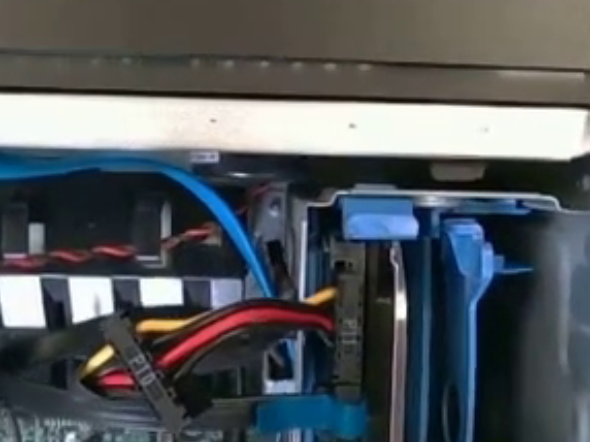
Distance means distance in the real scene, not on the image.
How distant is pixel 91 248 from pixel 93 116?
0.238ft

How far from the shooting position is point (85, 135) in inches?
6.49

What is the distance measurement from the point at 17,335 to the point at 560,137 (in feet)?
0.539

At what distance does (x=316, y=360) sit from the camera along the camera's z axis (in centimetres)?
19.7

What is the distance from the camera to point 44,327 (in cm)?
24.2

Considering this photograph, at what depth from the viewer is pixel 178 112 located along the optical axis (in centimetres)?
16.5

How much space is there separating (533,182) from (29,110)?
0.363 ft

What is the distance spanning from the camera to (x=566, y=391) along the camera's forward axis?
0.685ft

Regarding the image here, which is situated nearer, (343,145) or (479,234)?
(343,145)

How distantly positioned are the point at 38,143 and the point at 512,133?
97 mm

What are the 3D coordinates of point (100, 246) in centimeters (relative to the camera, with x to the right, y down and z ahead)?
(-5.4, 0.7, 22.9)

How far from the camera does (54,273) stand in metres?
0.233

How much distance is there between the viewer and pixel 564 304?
0.701ft

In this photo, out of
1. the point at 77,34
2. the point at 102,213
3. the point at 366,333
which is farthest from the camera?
the point at 102,213

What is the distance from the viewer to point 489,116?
0.553 ft

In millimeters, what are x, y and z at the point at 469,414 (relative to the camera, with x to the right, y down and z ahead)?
(47, 51, 214)

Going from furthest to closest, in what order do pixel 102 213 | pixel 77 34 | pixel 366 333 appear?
pixel 102 213
pixel 366 333
pixel 77 34

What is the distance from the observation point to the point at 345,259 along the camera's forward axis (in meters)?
0.188

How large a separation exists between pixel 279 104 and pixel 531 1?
0.186 feet

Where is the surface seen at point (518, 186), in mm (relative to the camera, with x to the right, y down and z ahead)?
(52, -8, 186)

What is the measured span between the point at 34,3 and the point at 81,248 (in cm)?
8.5

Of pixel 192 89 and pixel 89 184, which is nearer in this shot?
pixel 192 89

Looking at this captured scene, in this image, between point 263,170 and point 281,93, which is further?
point 263,170
